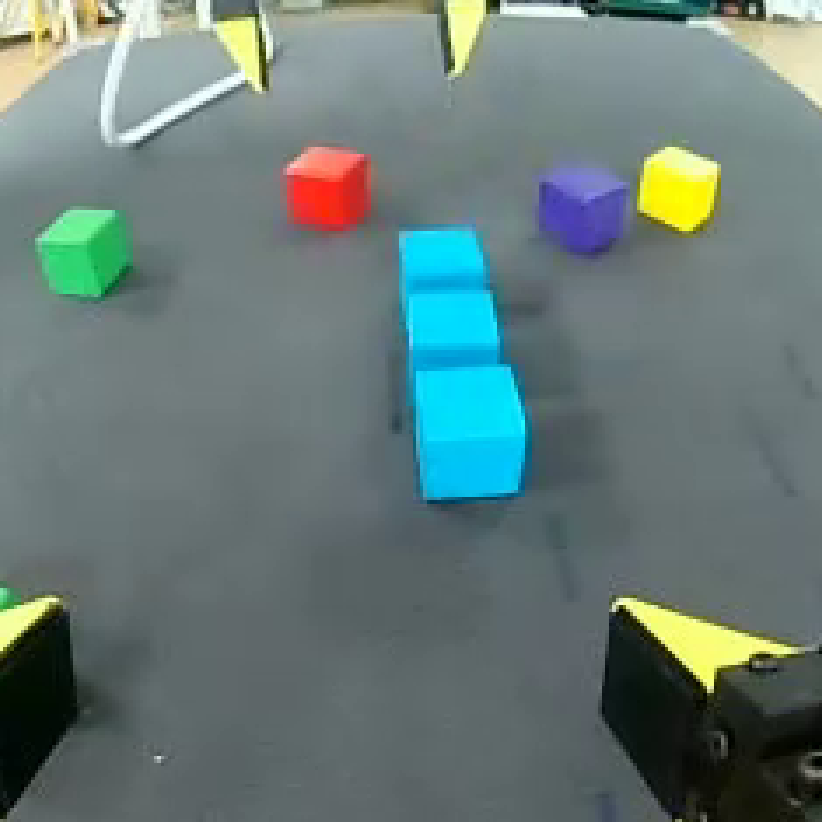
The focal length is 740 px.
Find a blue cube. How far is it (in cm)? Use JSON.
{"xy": [470, 428], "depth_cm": 21.1}
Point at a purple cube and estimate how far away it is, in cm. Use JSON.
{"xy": [578, 201], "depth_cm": 31.8}
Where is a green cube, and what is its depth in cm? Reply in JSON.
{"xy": [82, 253], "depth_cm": 31.3}
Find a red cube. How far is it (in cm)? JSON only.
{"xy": [323, 176], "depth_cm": 34.5}
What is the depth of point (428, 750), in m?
0.164
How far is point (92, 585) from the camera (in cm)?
20.6
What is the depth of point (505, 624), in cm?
19.1
